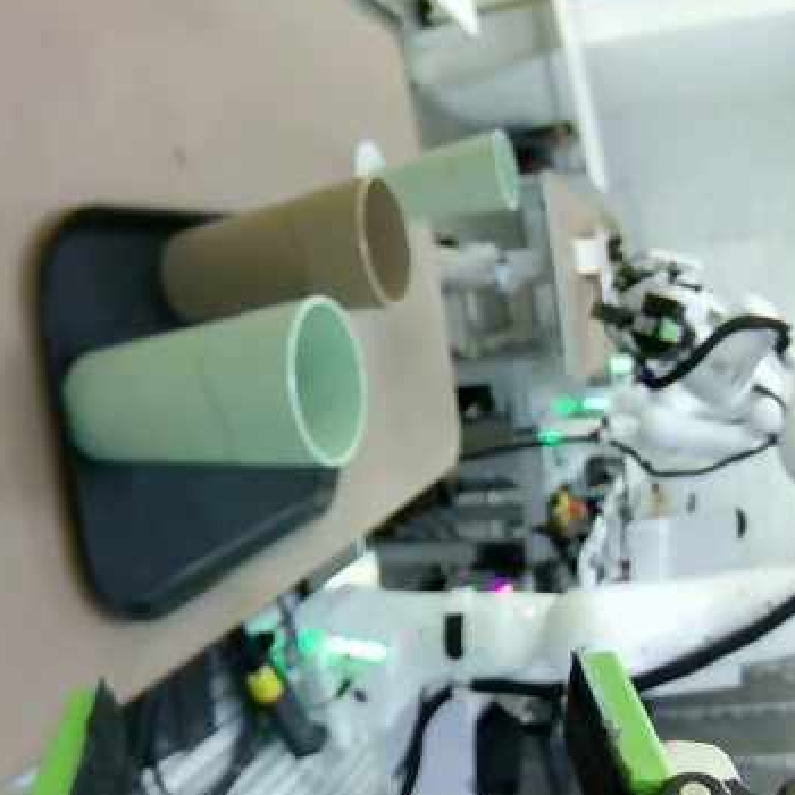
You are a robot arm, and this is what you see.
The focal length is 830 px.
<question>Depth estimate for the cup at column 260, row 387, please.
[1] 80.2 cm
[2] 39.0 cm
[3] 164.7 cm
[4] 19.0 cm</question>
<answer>2</answer>
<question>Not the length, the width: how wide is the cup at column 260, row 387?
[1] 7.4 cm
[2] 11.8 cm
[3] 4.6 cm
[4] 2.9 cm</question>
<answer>1</answer>
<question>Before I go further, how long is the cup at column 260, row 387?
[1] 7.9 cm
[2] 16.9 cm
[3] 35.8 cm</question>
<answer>2</answer>
